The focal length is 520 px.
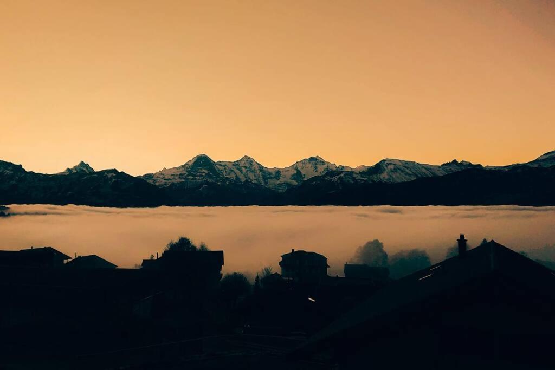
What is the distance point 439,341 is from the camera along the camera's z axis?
7.73m

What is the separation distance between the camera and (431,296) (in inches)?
306

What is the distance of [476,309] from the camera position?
752cm

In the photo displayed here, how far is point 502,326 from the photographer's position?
24.1 ft

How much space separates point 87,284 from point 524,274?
5732 centimetres

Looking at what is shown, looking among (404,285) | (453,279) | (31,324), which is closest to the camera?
(453,279)

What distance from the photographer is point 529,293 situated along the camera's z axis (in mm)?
7219

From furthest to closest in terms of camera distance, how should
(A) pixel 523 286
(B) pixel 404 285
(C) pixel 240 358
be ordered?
(C) pixel 240 358, (B) pixel 404 285, (A) pixel 523 286

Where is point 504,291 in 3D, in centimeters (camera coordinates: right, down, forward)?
(322, 152, 736)

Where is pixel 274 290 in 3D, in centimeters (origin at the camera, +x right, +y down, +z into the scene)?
(-37, 1302, 6384)

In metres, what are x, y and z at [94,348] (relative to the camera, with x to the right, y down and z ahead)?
(-16.04, 14.30, 45.44)

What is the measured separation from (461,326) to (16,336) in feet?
158

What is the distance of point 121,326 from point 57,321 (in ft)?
20.3

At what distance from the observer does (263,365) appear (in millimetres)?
20062

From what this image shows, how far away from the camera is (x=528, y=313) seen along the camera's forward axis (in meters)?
7.33

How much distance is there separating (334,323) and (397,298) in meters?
8.10

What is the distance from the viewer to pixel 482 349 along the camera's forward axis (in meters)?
7.38

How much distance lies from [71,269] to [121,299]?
15952mm

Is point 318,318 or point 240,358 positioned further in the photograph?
point 318,318

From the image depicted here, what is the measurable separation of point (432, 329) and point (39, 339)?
4673 cm

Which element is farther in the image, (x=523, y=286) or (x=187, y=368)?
(x=187, y=368)

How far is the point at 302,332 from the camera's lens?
50906 millimetres

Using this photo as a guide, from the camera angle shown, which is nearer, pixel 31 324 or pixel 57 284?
pixel 31 324
